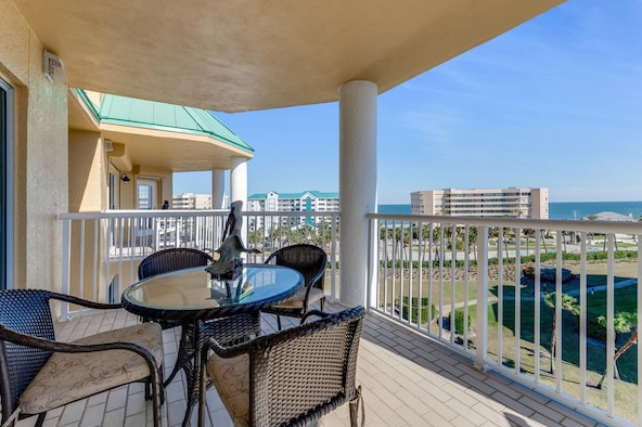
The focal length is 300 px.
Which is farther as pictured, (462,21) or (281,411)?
(462,21)

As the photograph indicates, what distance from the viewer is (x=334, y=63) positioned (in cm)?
308

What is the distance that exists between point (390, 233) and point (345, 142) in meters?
1.22

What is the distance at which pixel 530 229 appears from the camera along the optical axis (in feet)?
6.65

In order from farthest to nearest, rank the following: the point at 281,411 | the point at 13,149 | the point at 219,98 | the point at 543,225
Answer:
the point at 219,98 → the point at 13,149 → the point at 543,225 → the point at 281,411

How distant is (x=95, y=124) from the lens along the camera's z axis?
5270mm

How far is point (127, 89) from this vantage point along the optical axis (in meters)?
3.67

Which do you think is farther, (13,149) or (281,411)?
(13,149)

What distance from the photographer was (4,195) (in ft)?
7.63

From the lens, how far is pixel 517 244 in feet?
6.81

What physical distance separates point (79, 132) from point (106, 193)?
5.53ft

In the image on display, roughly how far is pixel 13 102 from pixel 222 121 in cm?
675

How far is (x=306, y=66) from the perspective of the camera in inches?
124

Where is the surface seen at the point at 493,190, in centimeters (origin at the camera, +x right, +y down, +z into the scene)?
(349, -47, 612)

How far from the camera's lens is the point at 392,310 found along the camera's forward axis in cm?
340

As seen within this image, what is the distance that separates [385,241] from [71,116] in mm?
5195

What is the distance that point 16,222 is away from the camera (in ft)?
7.88

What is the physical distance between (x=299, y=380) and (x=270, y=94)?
11.8 feet

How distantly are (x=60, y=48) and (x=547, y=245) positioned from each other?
4.42 m

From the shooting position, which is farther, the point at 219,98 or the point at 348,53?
the point at 219,98

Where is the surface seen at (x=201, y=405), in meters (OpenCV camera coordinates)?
(-0.53, 0.84, 1.32)

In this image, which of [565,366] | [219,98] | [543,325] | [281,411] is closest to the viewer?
[281,411]

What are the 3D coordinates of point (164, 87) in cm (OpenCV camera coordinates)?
(-193, -155, 364)
